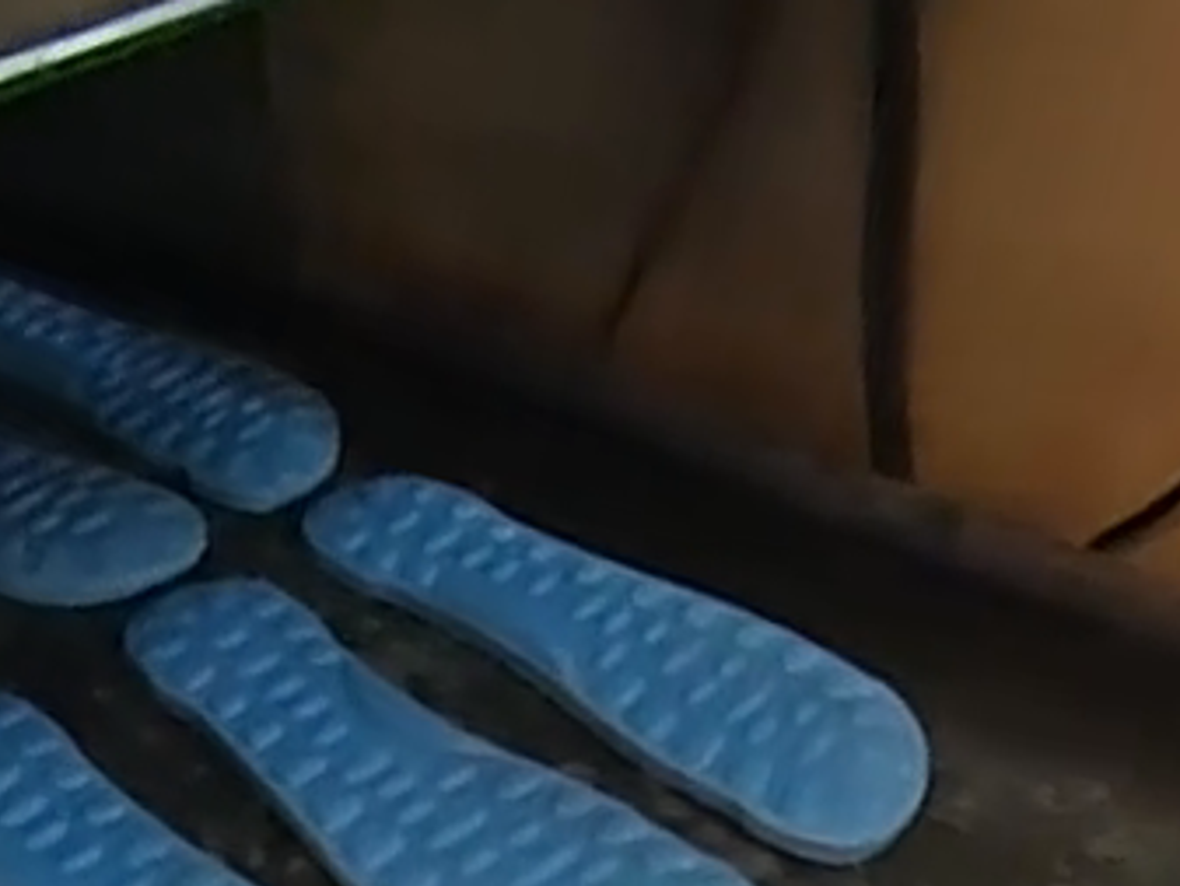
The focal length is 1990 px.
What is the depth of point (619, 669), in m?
0.678
